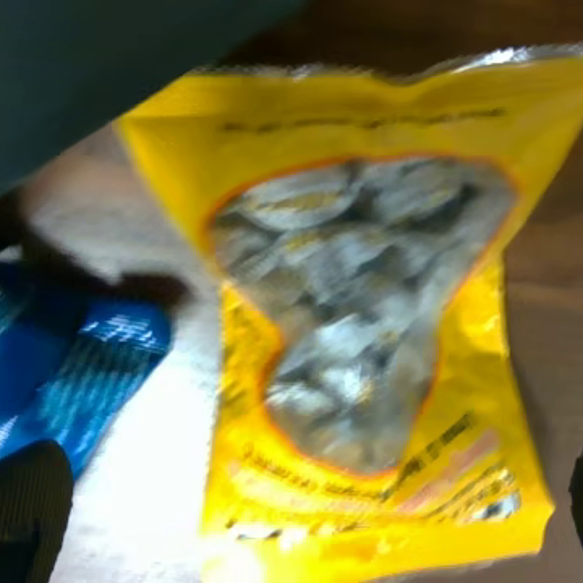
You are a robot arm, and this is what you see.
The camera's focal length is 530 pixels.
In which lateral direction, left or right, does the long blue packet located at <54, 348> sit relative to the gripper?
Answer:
left
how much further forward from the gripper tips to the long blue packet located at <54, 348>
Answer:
5 centimetres
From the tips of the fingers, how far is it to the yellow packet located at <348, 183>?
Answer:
6 centimetres
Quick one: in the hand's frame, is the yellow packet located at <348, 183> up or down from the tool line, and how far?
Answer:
4 centimetres up
